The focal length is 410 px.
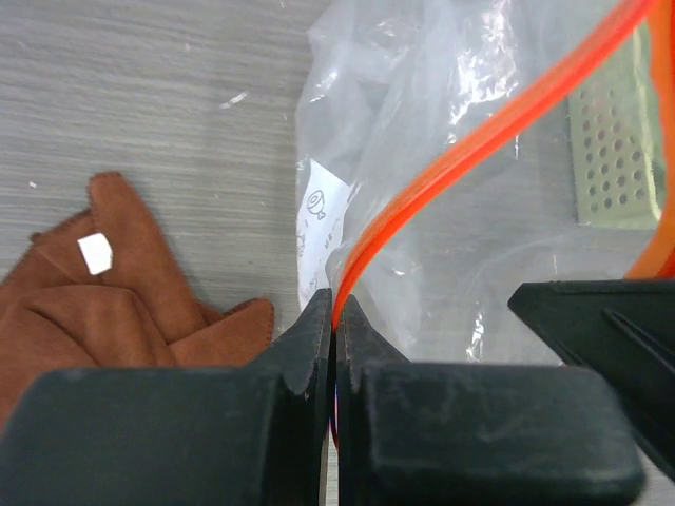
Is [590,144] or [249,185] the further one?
[590,144]

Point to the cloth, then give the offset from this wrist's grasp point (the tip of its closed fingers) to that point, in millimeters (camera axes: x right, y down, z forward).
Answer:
(105, 286), offset (-154, 4, 127)

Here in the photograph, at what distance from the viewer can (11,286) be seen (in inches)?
11.00

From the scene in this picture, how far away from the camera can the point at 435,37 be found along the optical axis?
0.357 meters

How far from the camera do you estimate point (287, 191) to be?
33.2 cm

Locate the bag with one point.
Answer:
(422,211)

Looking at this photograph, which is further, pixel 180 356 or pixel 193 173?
pixel 193 173

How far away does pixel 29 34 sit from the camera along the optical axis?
12.05 inches

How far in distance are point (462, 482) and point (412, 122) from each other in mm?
357

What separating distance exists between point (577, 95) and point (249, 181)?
1.015 feet

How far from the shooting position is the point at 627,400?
0.136 m

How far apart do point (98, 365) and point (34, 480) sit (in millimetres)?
261

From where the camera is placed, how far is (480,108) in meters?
0.364

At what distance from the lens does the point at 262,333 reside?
0.966 feet

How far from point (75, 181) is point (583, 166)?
0.423m

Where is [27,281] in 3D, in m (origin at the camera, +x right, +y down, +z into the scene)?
(-0.212, 0.018, 0.279)

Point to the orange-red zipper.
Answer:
[476, 134]

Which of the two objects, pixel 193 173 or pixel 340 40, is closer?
pixel 193 173

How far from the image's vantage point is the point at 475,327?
1.155 feet

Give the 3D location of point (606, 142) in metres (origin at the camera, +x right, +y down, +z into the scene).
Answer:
(0.226, -0.094, 0.344)
